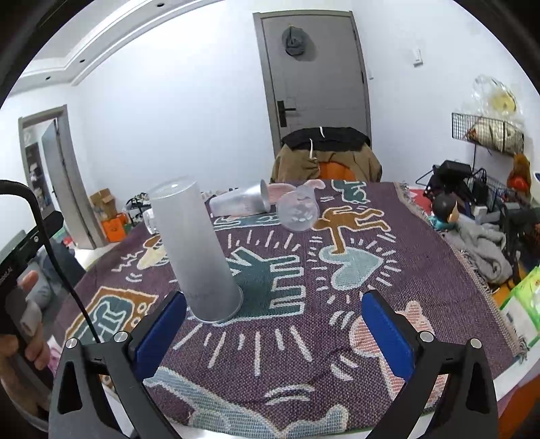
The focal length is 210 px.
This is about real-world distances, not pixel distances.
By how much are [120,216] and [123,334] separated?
8.835 ft

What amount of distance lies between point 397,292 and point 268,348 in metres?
0.189

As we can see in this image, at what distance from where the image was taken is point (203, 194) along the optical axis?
63.4 centimetres

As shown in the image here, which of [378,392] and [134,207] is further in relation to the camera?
[134,207]

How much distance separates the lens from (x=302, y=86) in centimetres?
141.2

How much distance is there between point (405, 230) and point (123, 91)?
2.565 meters

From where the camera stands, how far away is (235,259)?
380 mm

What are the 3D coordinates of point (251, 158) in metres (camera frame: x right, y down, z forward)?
(-0.196, -0.657, 1.773)

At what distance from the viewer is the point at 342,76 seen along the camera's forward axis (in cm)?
132.8

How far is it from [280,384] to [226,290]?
0.447 feet

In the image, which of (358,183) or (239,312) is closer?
(239,312)

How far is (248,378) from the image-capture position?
0.186 meters

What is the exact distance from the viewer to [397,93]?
929 mm

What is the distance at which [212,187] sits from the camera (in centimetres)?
193.3

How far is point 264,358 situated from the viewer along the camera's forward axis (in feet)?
0.682

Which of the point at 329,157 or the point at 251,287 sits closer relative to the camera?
the point at 251,287

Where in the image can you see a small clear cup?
[298,212]

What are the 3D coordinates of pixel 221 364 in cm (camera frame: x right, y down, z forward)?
(-6.0, 15.5, 20.3)
